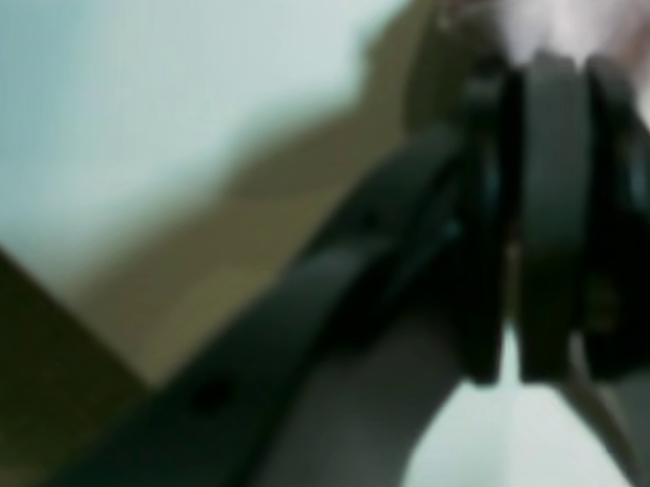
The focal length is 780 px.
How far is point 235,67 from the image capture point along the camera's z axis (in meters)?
0.12

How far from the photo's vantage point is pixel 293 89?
0.408 ft

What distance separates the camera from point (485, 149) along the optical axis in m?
0.10

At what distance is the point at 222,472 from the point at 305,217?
0.240ft

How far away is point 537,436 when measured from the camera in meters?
0.15

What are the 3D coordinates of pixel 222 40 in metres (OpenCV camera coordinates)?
(-0.015, -0.031, 0.122)

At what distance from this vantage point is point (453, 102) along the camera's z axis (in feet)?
0.41

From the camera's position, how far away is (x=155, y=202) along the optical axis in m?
0.13

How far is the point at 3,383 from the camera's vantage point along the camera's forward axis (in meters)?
0.94

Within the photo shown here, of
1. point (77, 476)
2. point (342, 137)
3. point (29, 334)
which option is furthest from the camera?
point (29, 334)

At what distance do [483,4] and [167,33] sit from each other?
0.05 metres

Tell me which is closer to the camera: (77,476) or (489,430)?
(77,476)

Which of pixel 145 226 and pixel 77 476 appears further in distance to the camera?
pixel 145 226

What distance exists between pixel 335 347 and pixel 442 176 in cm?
2.9

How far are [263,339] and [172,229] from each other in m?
0.06

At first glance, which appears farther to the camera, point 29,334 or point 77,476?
point 29,334

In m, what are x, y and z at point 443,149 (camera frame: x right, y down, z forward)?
(0.015, -0.012, 0.097)

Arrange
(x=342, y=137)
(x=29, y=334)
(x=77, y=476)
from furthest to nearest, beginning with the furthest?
1. (x=29, y=334)
2. (x=342, y=137)
3. (x=77, y=476)

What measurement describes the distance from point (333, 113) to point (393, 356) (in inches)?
2.09

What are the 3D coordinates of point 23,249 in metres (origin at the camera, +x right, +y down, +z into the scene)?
(-0.043, 0.000, 0.131)

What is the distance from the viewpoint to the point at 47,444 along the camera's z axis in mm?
962

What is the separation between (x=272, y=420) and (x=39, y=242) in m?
0.08

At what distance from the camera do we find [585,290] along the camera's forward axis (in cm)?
9.9
